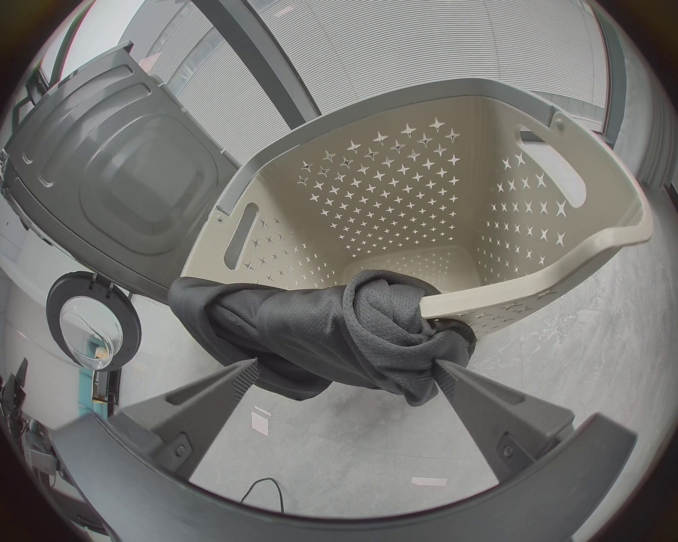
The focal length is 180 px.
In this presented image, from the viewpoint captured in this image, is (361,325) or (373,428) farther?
(373,428)

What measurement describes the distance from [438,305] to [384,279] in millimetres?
31

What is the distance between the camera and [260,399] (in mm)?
428

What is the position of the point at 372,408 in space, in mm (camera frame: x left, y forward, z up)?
(-67, 321, -284)

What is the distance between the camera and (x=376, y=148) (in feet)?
0.769

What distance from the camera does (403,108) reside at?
0.179m

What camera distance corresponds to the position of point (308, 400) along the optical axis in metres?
0.381

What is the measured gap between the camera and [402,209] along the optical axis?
334mm

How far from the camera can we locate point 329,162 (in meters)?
0.260

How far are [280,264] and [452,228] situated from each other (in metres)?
0.351

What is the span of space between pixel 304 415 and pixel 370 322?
44.0 centimetres

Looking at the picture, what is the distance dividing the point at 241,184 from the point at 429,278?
41.4 cm

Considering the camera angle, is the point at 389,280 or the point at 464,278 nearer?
the point at 389,280

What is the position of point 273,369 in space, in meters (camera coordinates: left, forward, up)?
(0.061, 0.153, -0.093)

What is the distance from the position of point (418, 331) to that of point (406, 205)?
0.300 m

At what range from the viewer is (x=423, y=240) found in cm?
40.3

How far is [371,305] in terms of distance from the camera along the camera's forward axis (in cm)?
8.7

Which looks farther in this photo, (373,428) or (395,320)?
(373,428)

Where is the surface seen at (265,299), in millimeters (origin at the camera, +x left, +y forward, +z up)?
(53, 126, -21)

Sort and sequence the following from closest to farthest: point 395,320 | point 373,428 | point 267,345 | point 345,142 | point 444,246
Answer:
point 395,320 → point 267,345 → point 345,142 → point 373,428 → point 444,246

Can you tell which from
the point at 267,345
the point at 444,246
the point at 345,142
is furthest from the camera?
the point at 444,246

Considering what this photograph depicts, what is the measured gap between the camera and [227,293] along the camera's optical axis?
11.9 centimetres

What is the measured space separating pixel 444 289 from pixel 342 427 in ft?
1.238
